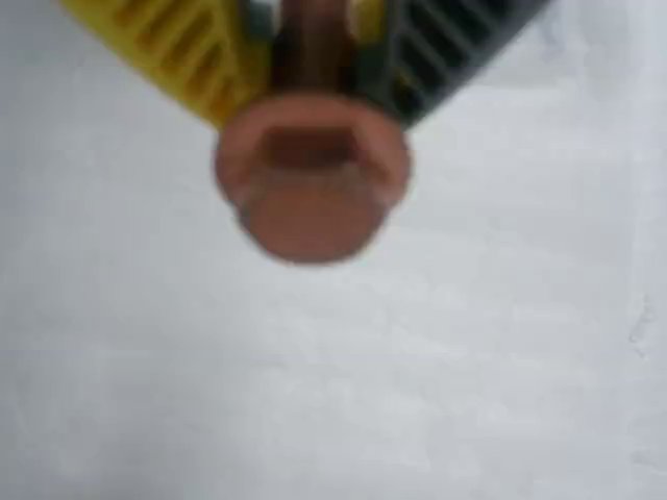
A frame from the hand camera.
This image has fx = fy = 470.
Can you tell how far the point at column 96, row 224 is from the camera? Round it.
24 cm or so.
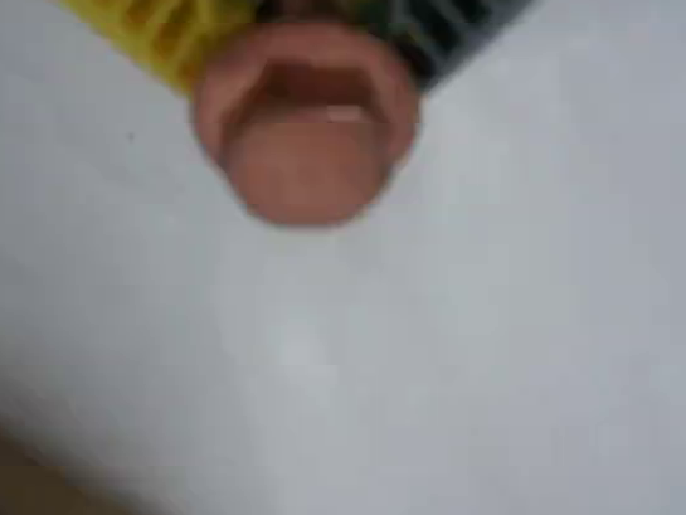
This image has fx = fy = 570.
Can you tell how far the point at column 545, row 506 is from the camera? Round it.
32 cm or so.
